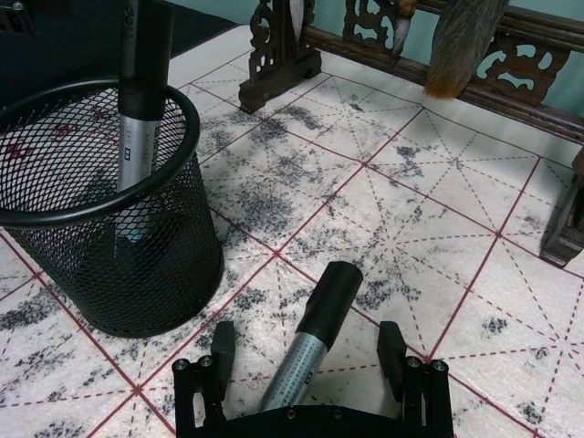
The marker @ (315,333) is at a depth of 7 in.
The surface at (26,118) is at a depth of 6 in.
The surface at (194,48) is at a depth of 15 in.
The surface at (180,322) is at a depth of 7 in.
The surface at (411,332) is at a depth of 7 in.
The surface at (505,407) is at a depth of 6 in.
